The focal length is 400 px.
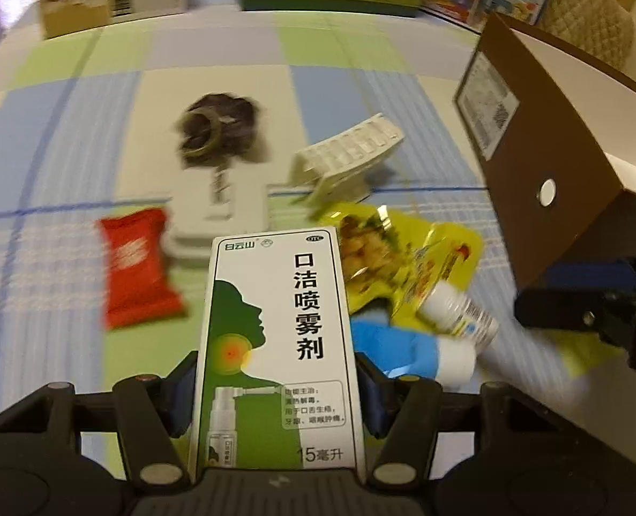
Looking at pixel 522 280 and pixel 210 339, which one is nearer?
pixel 210 339

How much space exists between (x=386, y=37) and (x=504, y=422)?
1.681 feet

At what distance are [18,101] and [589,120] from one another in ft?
2.108

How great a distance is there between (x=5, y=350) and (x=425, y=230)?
27.1 centimetres

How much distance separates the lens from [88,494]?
0.047 m

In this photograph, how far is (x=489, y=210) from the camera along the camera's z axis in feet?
1.039

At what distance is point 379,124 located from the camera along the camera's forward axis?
27.5cm

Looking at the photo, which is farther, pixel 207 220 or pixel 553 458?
pixel 207 220

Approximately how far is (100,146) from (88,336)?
15.9 centimetres

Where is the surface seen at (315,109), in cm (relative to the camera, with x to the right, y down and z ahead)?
(-0.1, -13.3, 34.2)

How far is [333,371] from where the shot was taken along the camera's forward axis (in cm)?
13.1

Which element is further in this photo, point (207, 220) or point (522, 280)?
point (522, 280)

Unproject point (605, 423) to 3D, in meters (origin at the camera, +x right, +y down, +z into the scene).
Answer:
(0.221, 0.122, 0.224)

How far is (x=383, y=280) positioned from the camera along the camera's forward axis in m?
0.238

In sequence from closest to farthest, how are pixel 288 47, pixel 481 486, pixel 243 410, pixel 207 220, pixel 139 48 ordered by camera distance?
pixel 481 486 < pixel 243 410 < pixel 207 220 < pixel 139 48 < pixel 288 47

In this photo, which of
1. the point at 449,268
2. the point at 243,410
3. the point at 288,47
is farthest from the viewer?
the point at 288,47

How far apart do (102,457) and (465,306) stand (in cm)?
21.4

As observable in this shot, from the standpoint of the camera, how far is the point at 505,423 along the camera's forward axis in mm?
75

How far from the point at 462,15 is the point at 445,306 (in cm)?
56.5

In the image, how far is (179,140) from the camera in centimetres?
29.0

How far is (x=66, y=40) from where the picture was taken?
34.9 centimetres

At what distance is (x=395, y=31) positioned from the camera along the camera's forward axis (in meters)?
0.485

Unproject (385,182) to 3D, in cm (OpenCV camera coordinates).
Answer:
(5.3, -5.9, 30.7)
